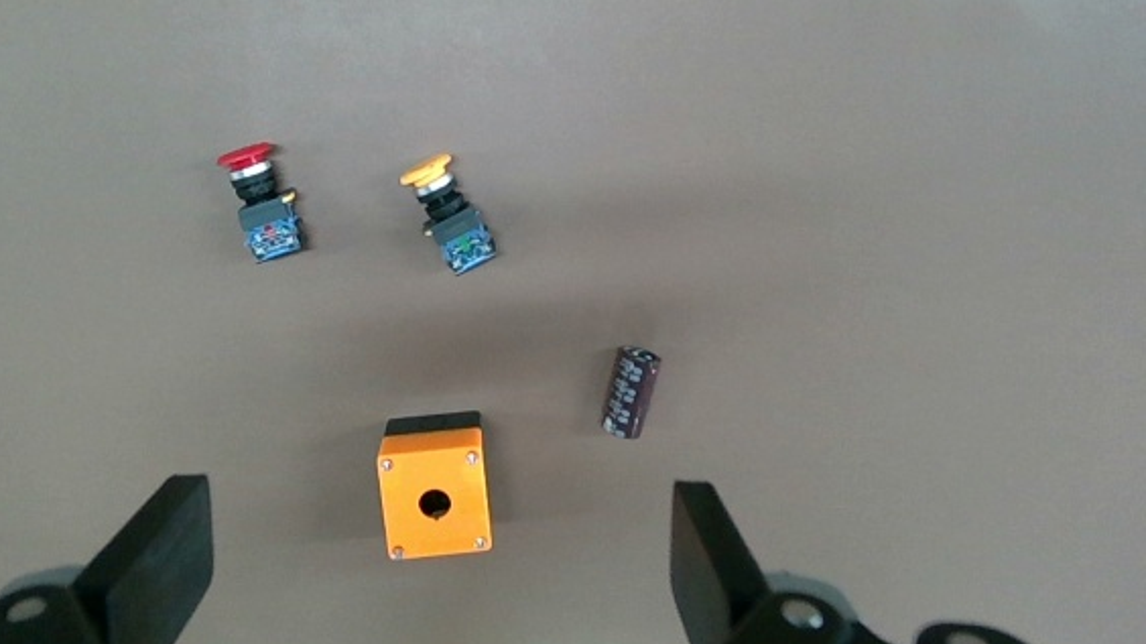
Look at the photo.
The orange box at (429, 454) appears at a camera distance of 532 millimeters.
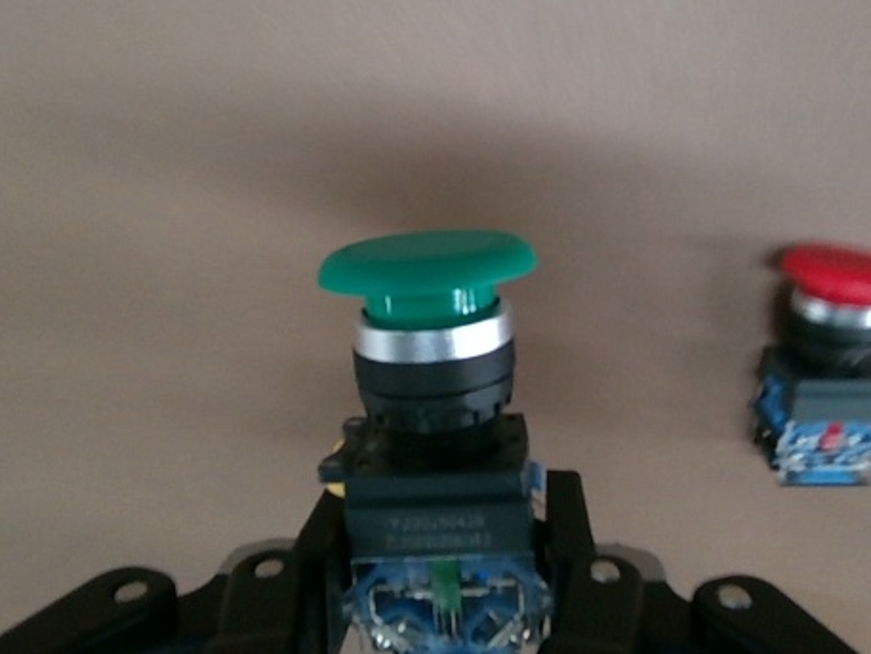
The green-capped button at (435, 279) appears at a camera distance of 128 millimeters.
